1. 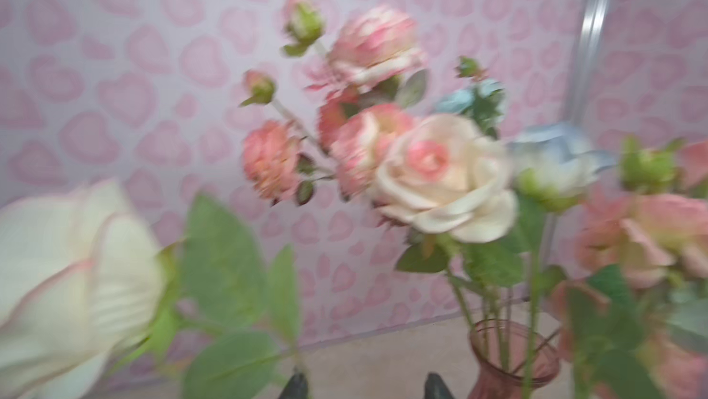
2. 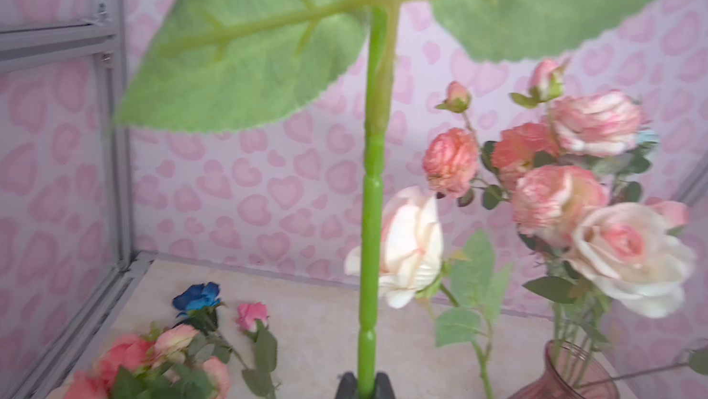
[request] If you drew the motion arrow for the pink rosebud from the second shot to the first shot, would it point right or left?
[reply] left
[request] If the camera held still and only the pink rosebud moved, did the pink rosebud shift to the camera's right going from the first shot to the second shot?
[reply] yes
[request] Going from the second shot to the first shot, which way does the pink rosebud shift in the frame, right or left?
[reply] left
